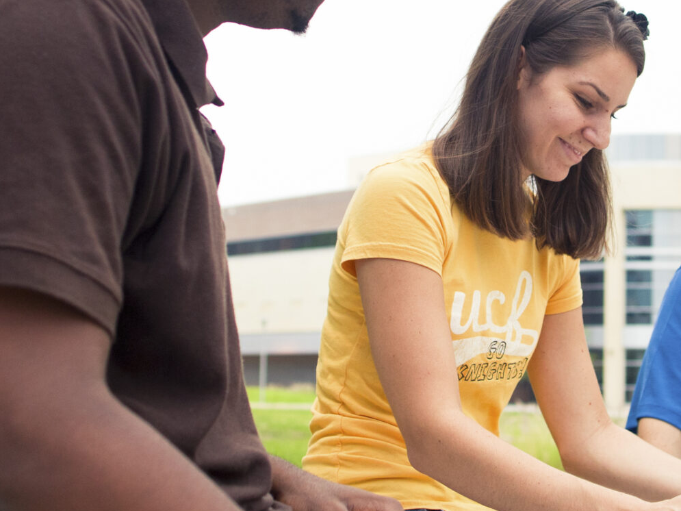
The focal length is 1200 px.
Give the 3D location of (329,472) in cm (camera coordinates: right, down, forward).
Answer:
(-2, 41, 233)

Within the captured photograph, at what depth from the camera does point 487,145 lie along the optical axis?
2403 millimetres

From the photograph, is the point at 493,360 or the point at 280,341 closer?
the point at 493,360

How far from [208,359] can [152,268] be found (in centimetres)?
12

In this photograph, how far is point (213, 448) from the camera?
1.28 meters

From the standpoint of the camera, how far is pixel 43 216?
1002mm

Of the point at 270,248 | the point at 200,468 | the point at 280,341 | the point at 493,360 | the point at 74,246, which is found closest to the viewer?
the point at 74,246

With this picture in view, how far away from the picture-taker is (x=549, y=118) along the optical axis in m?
2.46

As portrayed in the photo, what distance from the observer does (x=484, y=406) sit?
93.4 inches

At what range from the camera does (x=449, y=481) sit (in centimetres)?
206

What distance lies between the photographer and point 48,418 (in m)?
1.01

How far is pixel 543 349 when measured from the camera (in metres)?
2.62

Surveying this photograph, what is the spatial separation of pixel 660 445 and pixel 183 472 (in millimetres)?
2055

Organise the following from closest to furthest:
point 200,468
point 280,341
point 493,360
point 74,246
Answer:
point 74,246
point 200,468
point 493,360
point 280,341

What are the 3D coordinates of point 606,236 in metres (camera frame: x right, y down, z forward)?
(0.62, -0.04, 2.73)

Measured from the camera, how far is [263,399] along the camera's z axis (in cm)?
705

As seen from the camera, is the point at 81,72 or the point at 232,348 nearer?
the point at 81,72

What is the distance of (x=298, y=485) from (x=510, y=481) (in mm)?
460

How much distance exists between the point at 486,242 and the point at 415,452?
1.67 feet

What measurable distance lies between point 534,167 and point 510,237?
186 mm

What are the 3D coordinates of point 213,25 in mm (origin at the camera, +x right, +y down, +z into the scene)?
(-149, -273, 1430)

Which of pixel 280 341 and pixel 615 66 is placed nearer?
pixel 615 66

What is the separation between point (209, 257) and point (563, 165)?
4.73ft
